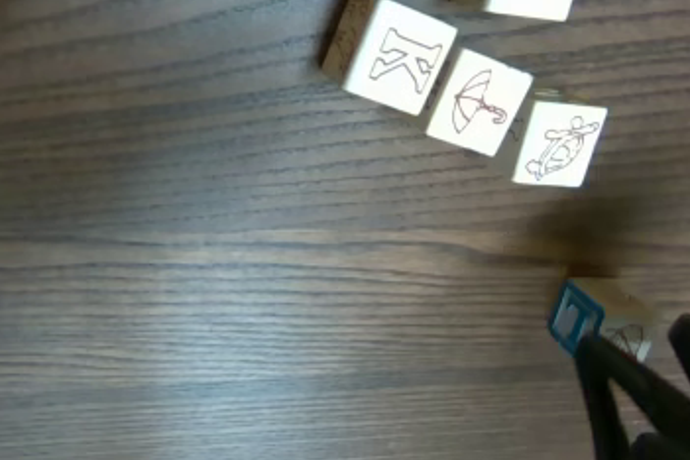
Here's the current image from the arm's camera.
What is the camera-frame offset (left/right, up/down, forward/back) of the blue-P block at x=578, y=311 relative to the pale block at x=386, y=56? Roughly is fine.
right by 0.10 metres, down by 0.09 metres and forward by 0.08 metres
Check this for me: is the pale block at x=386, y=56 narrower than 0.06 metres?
yep
